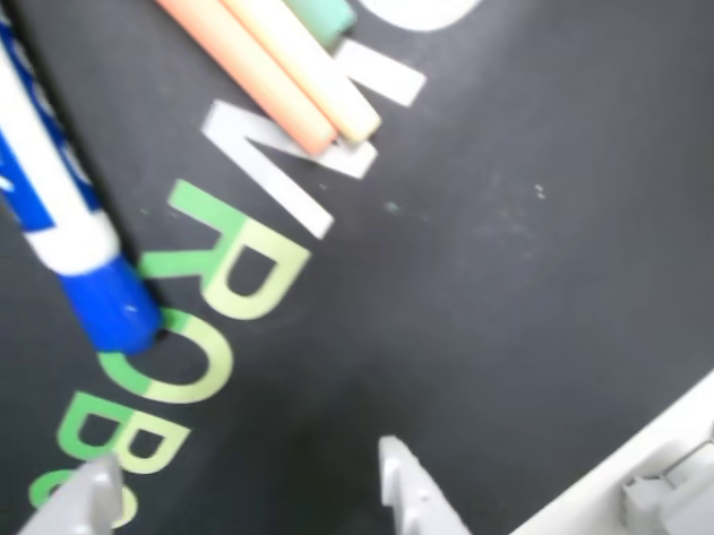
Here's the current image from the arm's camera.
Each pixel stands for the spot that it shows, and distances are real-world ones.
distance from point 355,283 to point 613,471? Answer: 17.1cm
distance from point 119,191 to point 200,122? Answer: 2.8cm
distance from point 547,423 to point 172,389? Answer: 15.2cm
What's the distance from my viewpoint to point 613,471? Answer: 19.1cm
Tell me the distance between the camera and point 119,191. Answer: 10.1cm
